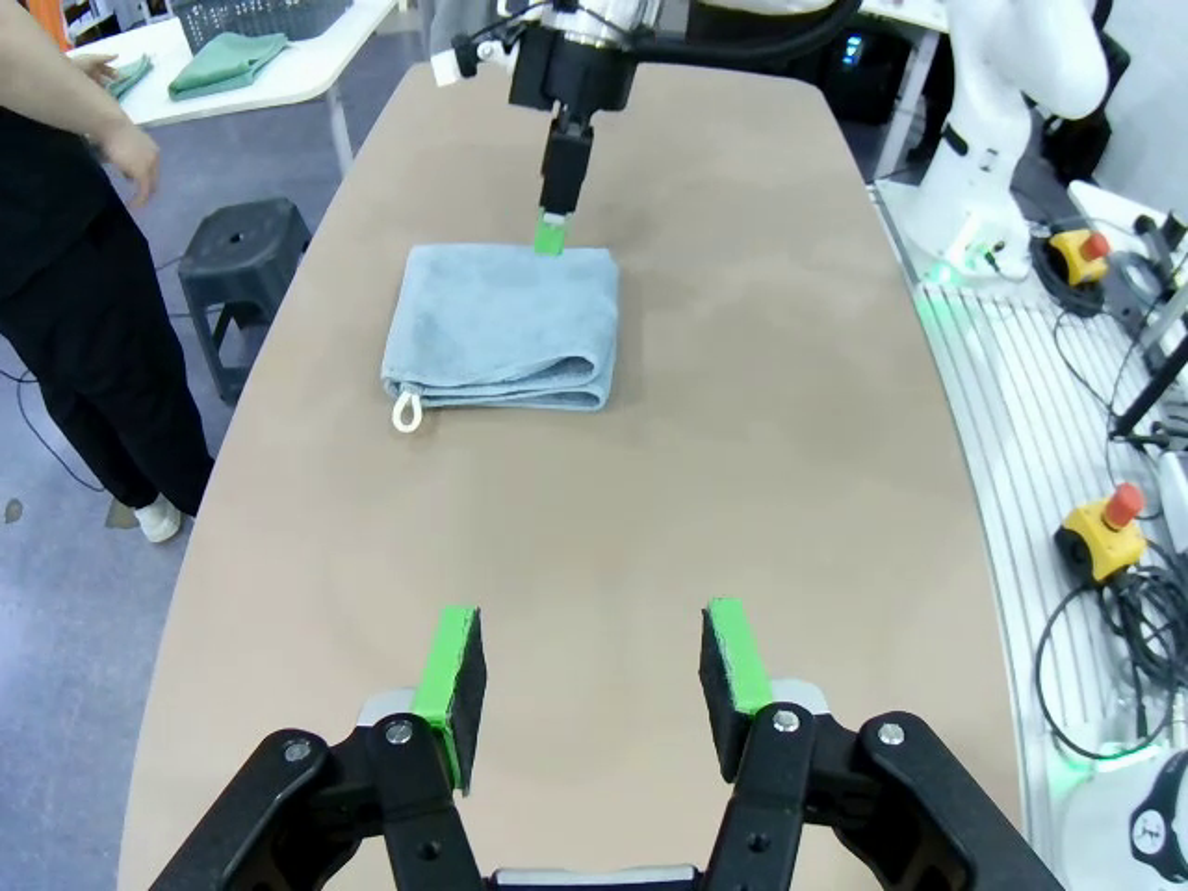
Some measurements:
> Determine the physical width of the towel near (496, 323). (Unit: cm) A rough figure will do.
In reality, the towel near (496, 323) is 19 cm wide.
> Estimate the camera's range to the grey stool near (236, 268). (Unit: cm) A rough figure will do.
The grey stool near (236, 268) sits 127 cm from the camera.
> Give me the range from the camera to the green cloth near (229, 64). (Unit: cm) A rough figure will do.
Relative to the camera, the green cloth near (229, 64) sits at a depth of 83 cm.
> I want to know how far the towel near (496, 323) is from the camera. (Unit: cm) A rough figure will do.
The towel near (496, 323) has a depth from the camera of 55 cm.
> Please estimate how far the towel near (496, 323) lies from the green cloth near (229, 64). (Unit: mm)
The estimated distance from the green cloth near (229, 64) to the towel near (496, 323) is 770 mm.
